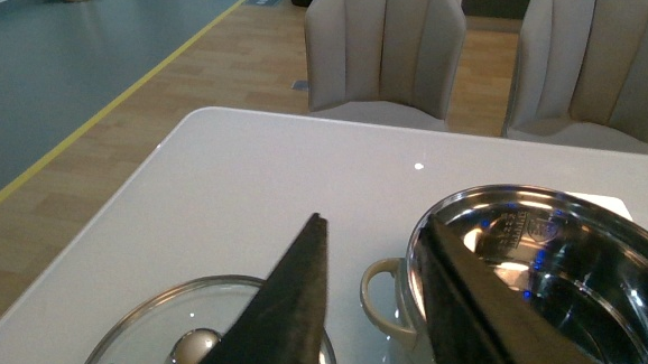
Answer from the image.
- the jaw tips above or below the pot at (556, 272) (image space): above
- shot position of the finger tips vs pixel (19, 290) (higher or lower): higher
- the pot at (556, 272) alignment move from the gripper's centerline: right: 8 inches / down: 10 inches
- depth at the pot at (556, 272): 17 inches
